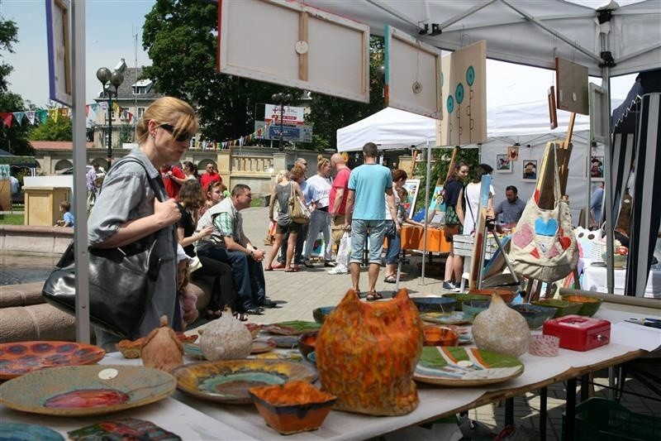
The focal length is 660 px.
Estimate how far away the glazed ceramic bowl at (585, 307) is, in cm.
318.0
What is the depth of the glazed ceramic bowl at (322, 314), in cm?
272.7
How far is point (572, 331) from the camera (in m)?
2.521
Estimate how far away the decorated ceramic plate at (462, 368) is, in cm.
202.0
